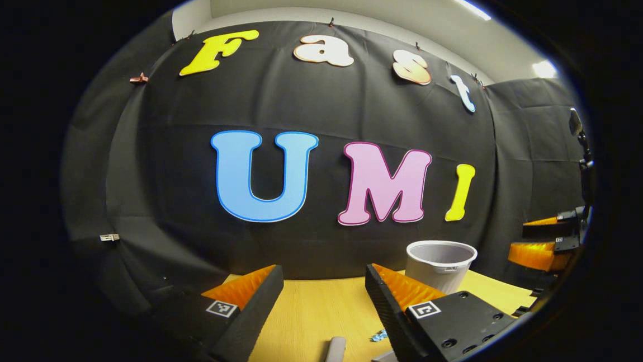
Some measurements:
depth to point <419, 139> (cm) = 55.8
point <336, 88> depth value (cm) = 50.9
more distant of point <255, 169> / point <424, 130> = point <424, 130>
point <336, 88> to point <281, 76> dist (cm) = 18.5
